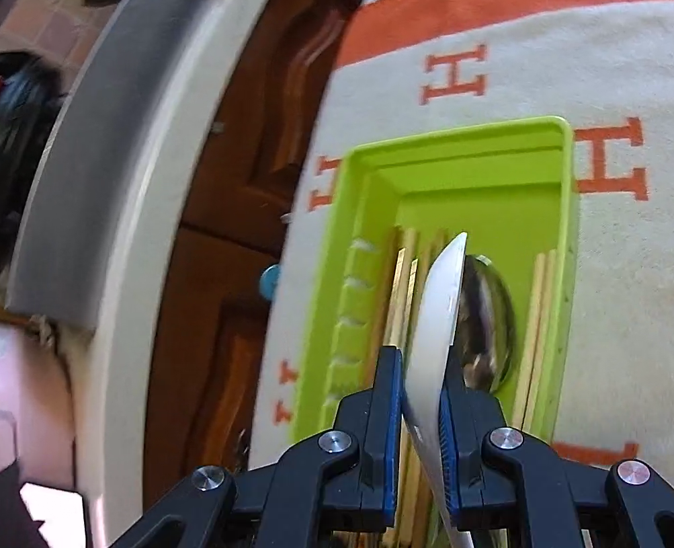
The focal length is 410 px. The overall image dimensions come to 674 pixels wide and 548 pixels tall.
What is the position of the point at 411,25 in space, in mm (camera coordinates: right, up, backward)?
(50, 191, -273)

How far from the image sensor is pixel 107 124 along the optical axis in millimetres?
315

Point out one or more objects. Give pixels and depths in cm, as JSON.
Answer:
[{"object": "tray", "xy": [355, 174], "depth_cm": 21.2}, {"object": "white ceramic spoon", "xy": [437, 315], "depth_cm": 10.4}]

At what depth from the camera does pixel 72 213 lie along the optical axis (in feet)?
0.989

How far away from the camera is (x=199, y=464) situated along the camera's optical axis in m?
0.360

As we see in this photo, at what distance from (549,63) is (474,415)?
0.200 metres

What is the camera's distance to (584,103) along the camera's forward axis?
169mm

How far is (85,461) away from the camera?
31.5 cm

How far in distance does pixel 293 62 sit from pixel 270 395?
343 millimetres

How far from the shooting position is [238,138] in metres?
0.375

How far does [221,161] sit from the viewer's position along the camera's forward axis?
36.3 cm

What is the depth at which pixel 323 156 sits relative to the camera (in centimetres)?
30.1

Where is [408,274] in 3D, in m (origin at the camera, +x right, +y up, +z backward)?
(0.038, 0.000, -0.215)

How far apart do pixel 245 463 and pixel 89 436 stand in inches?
6.43

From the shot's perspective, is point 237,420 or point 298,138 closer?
point 237,420

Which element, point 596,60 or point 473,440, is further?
point 596,60

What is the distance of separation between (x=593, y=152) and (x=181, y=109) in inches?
11.95
